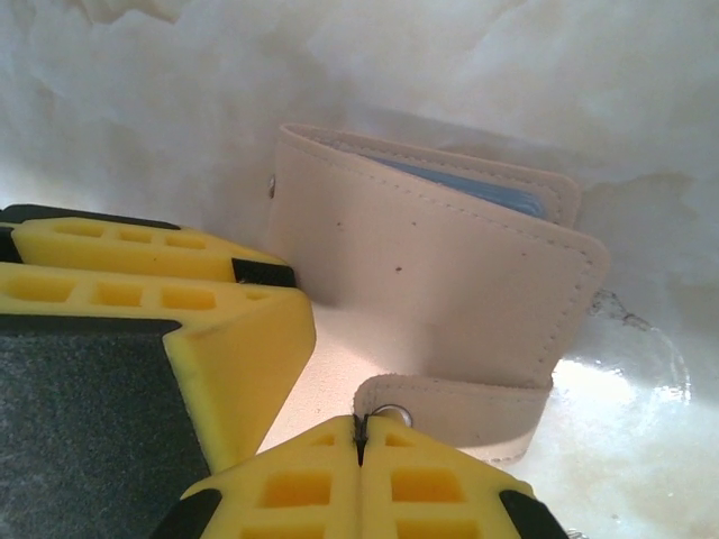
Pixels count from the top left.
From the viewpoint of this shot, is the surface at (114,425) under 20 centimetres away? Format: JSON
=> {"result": true}
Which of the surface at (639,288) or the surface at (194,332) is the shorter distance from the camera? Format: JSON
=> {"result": "surface at (194,332)"}
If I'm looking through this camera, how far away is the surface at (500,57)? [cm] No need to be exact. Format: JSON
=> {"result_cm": 9}
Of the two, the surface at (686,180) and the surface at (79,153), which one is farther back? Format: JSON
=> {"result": "surface at (79,153)"}
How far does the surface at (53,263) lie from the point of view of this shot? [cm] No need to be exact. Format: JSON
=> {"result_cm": 10}
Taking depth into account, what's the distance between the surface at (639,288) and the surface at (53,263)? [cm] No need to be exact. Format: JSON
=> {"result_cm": 13}
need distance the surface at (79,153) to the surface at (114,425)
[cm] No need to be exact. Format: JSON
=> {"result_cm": 13}
